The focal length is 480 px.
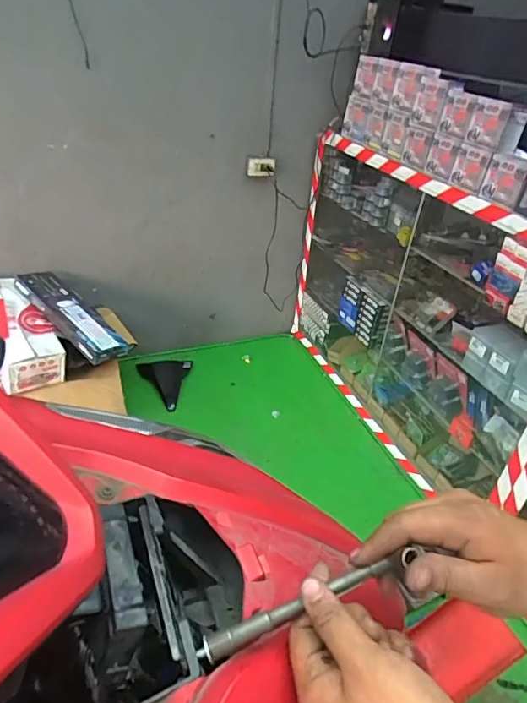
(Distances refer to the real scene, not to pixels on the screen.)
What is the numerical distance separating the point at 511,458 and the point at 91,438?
1301 mm

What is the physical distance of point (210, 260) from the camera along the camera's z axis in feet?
7.340

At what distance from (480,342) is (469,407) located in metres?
0.268

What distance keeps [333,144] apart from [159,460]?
1.909m

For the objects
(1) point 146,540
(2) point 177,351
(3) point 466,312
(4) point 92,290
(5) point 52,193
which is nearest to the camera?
(1) point 146,540

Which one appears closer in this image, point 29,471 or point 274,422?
point 29,471

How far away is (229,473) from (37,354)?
1.383 metres

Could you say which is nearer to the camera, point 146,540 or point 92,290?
point 146,540

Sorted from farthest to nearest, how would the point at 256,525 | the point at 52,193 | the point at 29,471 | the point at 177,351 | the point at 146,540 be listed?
the point at 177,351 → the point at 52,193 → the point at 256,525 → the point at 146,540 → the point at 29,471

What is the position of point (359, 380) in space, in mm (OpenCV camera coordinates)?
(419, 128, 2071)

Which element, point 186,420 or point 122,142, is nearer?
point 122,142

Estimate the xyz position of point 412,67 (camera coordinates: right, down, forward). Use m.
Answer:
(0.494, -0.942, 1.586)

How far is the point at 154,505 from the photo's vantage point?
0.381 meters

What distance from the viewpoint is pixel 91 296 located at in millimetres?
2176

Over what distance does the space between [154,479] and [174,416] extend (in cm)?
172.9

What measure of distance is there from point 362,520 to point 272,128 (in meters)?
1.609

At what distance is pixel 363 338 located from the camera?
6.825 ft

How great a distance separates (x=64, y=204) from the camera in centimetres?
193.8

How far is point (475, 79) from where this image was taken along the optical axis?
1.547m

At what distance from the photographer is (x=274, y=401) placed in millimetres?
2188

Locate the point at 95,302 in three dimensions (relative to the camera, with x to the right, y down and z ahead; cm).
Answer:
(-78.0, -22.5, 222.1)

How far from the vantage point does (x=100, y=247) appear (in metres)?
2.094

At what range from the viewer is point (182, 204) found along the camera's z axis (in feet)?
6.702
